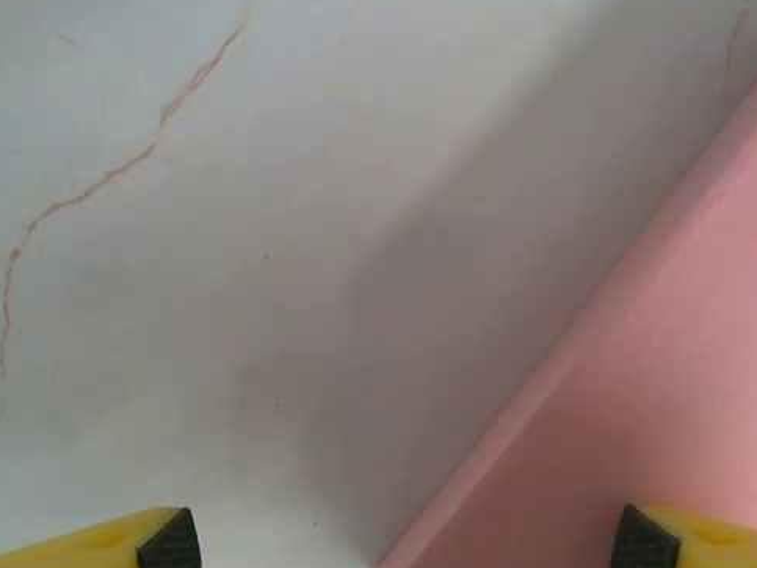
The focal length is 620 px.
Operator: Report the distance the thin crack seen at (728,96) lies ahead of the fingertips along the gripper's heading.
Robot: 2.5 in
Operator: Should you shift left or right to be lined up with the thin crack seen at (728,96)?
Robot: right
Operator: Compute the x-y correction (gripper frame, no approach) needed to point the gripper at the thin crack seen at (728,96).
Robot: right 2.6 in and up 2.2 in
